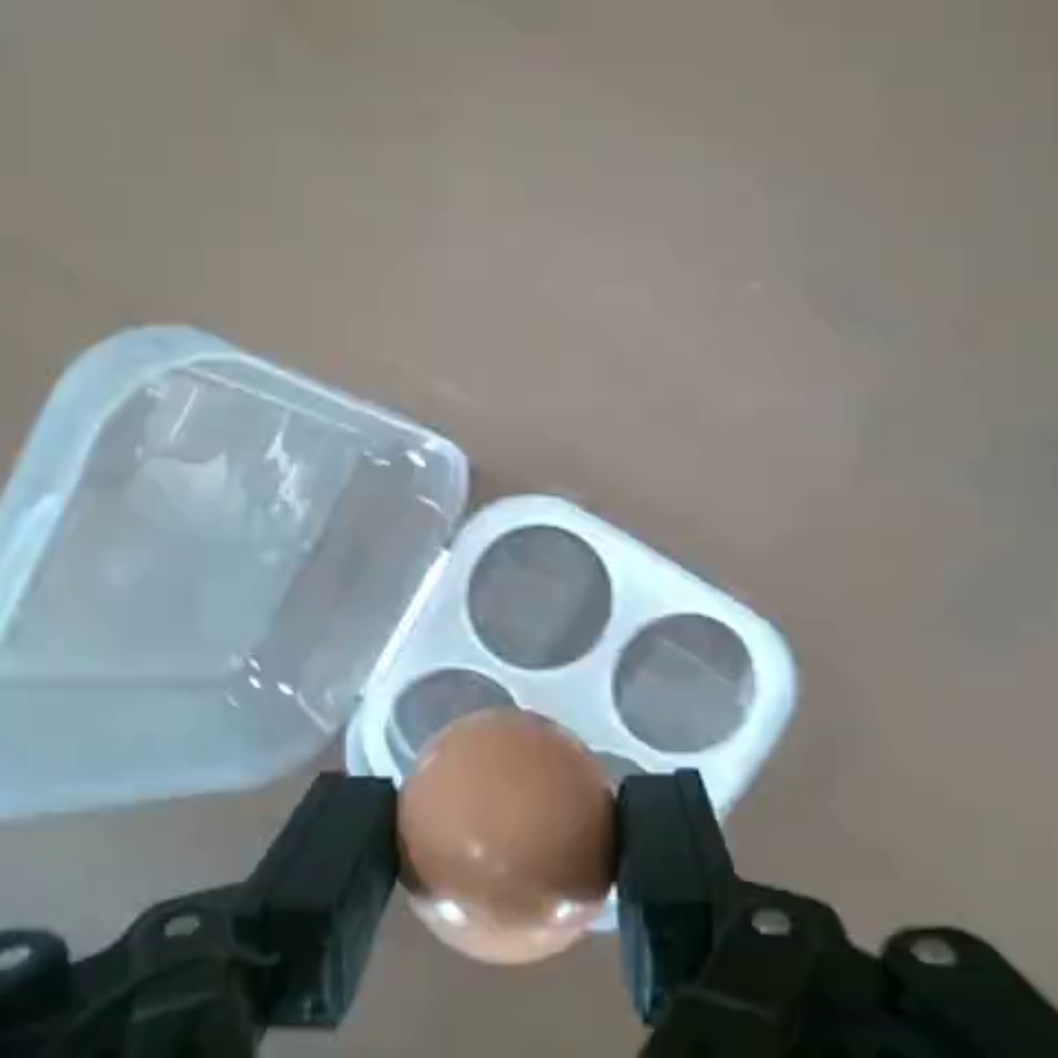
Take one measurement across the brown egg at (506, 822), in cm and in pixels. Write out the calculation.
Physical size: about 3.8 cm
Edges: (506, 710), (506, 962)
Size in pixels = 962 - 710 = 252 px
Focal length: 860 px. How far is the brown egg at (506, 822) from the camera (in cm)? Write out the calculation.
Depth = focal length * physical size / size in pixels = 860 * 3.8 / 252 = 13.0 cm
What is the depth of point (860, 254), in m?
0.25
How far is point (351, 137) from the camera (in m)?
0.25
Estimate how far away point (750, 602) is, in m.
0.26
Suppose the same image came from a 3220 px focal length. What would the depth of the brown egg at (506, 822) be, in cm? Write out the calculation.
Depth = focal length * physical size / size in pixels = 3220 * 3.8 / 252 = 48.6 cm
